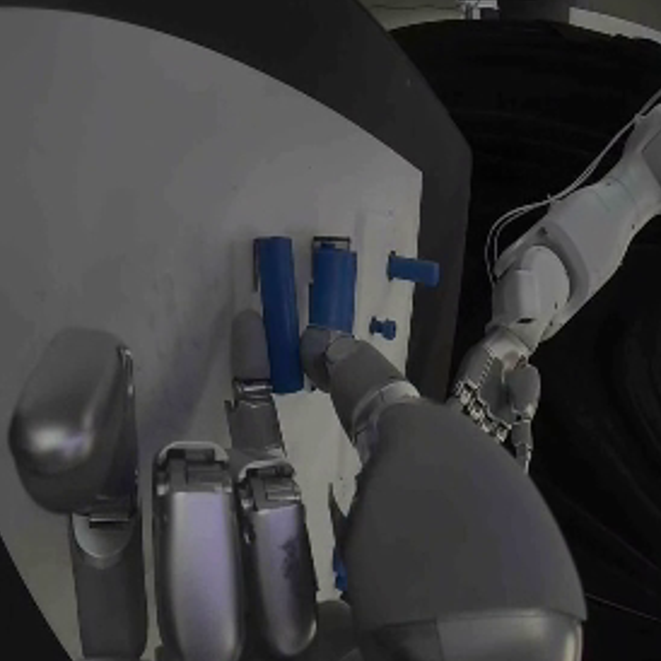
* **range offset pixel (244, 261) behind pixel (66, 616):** 7.0cm
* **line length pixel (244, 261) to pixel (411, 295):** 24.8cm
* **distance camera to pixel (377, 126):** 24.6cm
